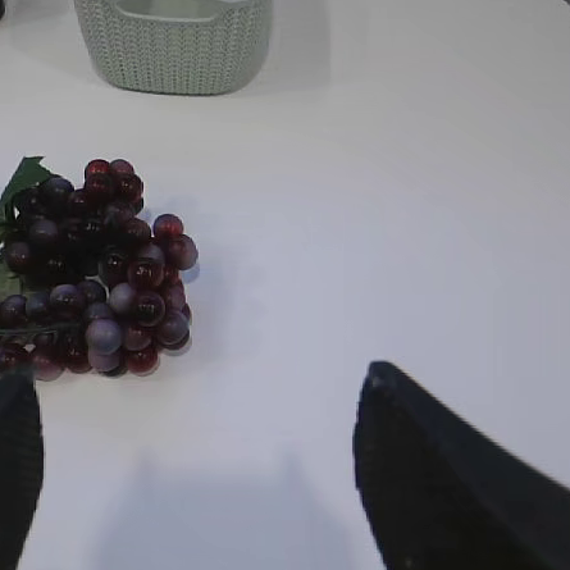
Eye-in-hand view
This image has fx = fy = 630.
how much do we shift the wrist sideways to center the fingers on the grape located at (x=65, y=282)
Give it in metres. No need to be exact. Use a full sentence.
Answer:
Taken left-right from the claw, the grape located at (x=65, y=282) is located 0.07 metres to the left.
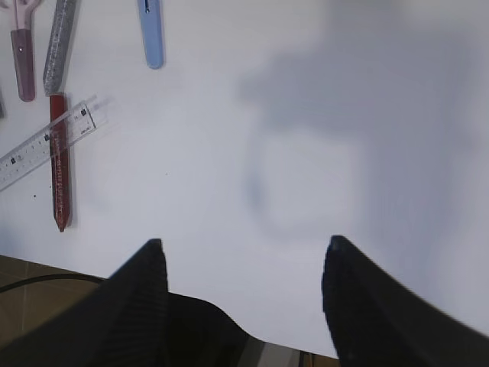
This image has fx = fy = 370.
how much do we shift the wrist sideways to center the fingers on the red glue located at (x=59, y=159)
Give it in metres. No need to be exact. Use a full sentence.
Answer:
Taken left-right from the claw, the red glue located at (x=59, y=159) is located 0.17 metres to the left.
